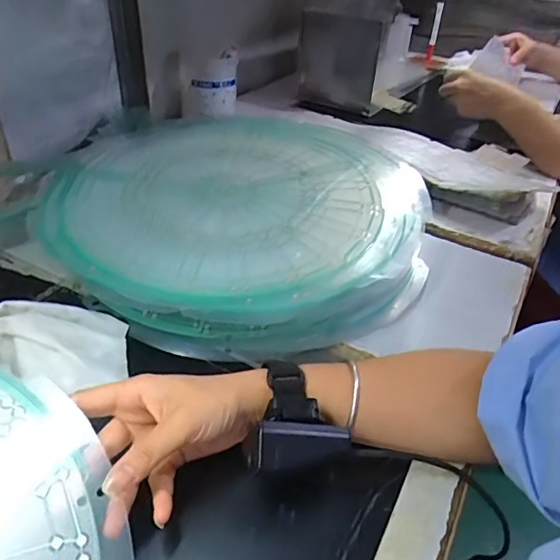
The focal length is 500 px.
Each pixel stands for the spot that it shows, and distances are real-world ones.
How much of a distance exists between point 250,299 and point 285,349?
2.82 inches

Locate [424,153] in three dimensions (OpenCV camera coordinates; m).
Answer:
(0.218, -0.192, 0.757)

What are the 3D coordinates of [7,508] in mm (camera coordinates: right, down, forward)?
(-161, 135, 295)

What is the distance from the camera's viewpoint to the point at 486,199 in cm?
67.8

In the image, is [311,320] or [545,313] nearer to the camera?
[311,320]

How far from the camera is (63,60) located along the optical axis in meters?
0.674

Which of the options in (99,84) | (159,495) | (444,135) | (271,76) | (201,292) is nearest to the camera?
(159,495)

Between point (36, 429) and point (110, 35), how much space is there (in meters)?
0.604

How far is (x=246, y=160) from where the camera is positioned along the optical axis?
0.608 m

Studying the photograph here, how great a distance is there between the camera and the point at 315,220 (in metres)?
0.519

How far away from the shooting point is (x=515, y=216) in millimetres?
672

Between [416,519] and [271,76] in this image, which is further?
[271,76]

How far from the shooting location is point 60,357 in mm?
429

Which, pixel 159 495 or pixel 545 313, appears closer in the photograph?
pixel 159 495

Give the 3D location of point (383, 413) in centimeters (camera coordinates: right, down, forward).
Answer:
(7.4, 9.6, 36.0)

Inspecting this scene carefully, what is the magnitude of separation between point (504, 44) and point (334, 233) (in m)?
0.870

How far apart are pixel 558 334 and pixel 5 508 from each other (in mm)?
371

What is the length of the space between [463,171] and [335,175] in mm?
249

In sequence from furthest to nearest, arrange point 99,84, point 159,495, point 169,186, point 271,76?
point 271,76 → point 99,84 → point 169,186 → point 159,495

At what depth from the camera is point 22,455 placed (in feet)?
1.026

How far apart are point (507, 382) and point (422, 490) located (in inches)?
4.08

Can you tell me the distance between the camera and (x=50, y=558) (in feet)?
0.935

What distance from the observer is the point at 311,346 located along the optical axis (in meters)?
0.480
